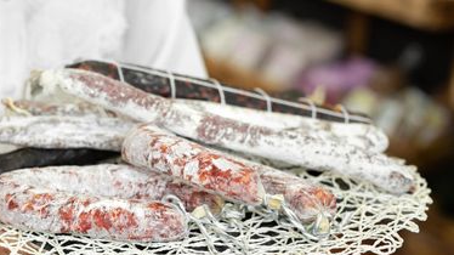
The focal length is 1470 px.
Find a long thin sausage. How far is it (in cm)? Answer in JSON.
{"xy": [230, 131], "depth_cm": 138.9}
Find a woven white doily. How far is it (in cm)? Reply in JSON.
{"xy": [222, 248], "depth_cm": 131.5}
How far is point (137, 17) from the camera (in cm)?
172.7
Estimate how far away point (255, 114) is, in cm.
144.6
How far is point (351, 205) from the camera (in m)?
1.398
